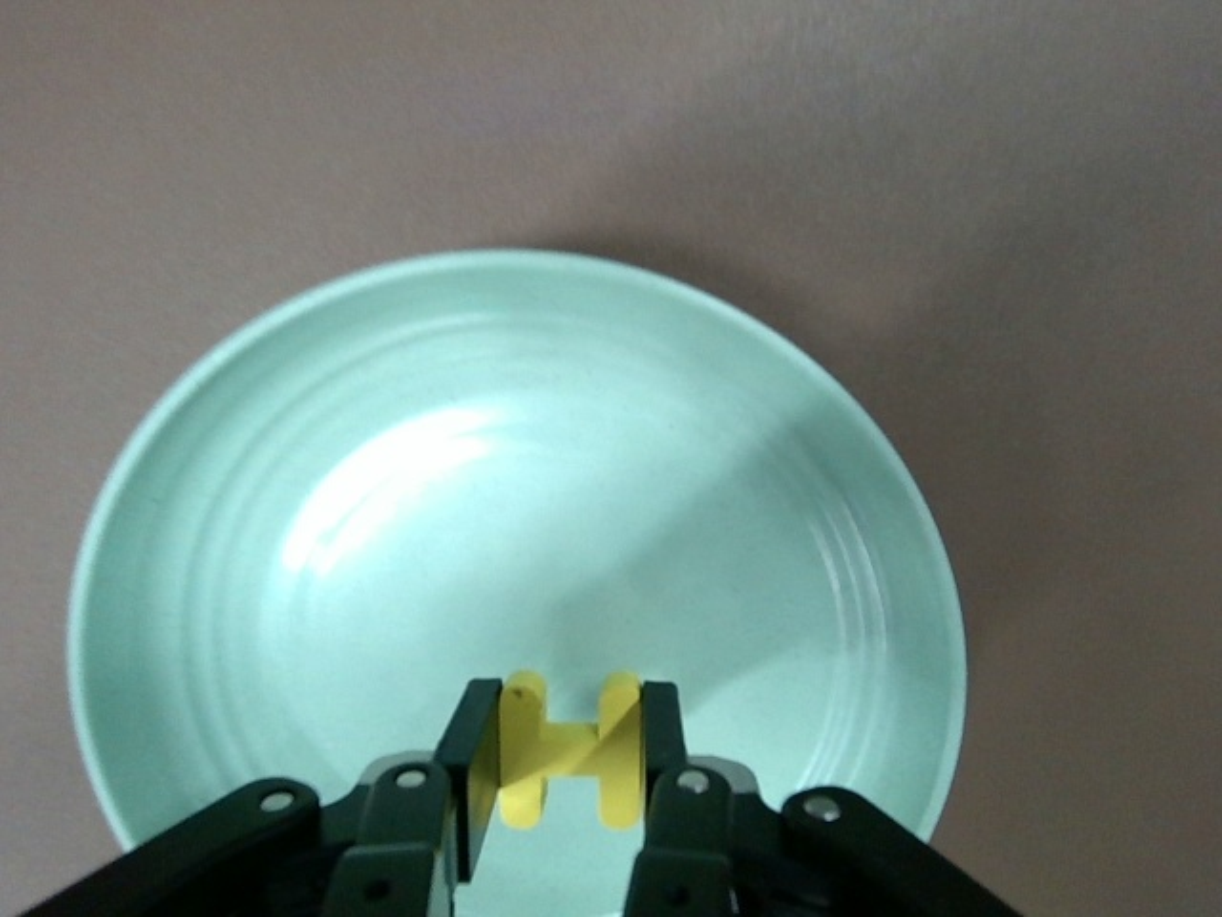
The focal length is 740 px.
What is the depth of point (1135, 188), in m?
0.17
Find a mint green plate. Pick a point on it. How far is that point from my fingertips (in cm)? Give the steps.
Where the fingertips would meet: at (570, 746), depth: about 16.4 cm
Mint green plate: at (461, 467), depth: about 17.8 cm
Ahead = object depth - fingertip depth = 17.8 - 16.4 = 1.4 cm
Right of the fingertips: about -2.7 cm
Down from the fingertips: about -6.2 cm
Total distance = sqrt(ahead^2 + right^2 + down^2) = sqrt(1.4^2 + (-2.7)^2 + (-6.2)^2) = 6.9 cm
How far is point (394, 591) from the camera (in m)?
0.18
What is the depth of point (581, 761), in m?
0.15
